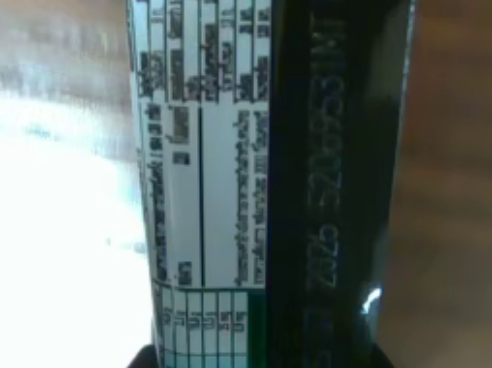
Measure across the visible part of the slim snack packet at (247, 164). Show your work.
Physical size ≈ 2.7 cm
Opposite edges: (140, 164), (394, 164)
Apparent size = 394 - 140 = 254 px
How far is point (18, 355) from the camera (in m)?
0.10
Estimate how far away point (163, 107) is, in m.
0.06
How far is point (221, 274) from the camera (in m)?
0.07
